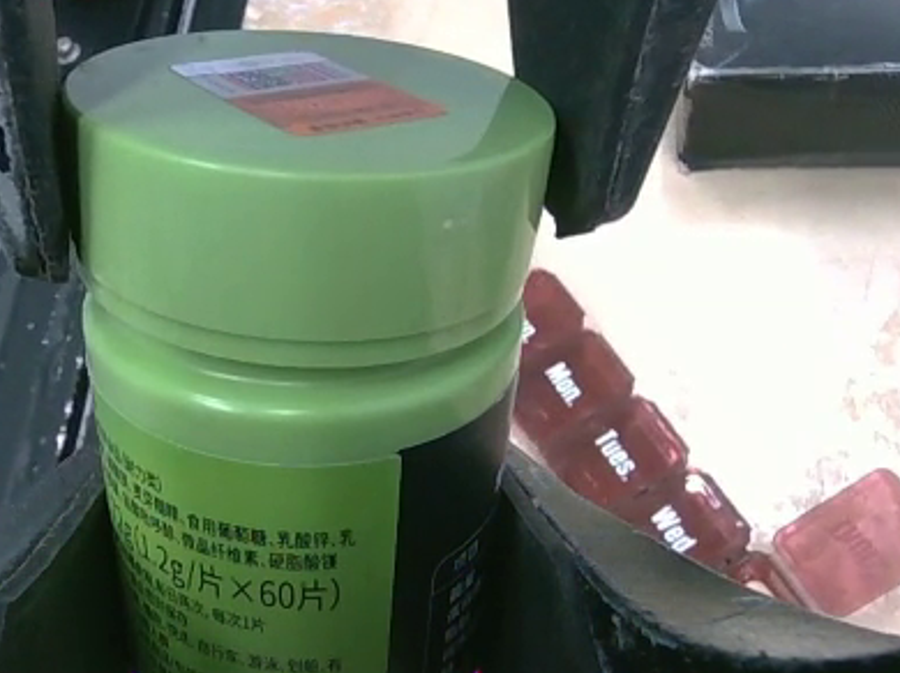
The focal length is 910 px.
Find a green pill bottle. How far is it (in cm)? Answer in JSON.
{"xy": [310, 206], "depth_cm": 7.3}
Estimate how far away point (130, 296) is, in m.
0.08
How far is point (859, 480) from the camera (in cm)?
25.5
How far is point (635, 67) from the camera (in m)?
0.08
